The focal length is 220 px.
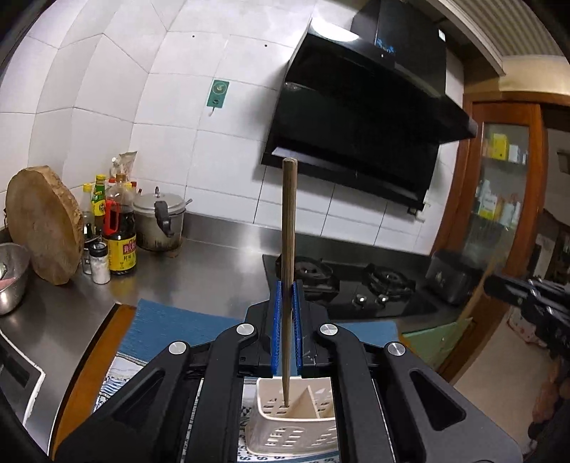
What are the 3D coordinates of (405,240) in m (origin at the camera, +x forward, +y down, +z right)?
(1.175, 0.060, 0.698)

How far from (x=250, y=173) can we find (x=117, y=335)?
2.525ft

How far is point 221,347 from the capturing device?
0.223 ft

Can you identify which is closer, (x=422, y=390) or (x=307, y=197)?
(x=422, y=390)

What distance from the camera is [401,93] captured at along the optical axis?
25.88 inches

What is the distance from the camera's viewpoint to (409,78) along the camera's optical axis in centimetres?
55.9

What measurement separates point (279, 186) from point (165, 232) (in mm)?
525

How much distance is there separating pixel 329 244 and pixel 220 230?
0.51 m

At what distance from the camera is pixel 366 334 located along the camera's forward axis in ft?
1.63

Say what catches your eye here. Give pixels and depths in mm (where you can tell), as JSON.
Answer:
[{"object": "round chopping block", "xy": [42, 228]}, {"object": "pot", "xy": [160, 221], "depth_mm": 580}, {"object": "steel bowl", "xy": [11, 273]}, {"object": "white slotted utensil holder", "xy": [295, 424]}, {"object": "brown wooden chopstick", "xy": [288, 228], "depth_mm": 100}]

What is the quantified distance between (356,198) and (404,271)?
55.8 centimetres

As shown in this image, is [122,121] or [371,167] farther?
[371,167]

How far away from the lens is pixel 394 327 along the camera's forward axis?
53.4cm

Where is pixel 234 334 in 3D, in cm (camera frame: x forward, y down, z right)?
(7.5, 4.0, -2.0)

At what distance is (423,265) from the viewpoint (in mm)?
1235

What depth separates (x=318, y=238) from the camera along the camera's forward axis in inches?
40.40

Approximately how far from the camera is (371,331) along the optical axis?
511mm

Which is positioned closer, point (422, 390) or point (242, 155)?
point (422, 390)
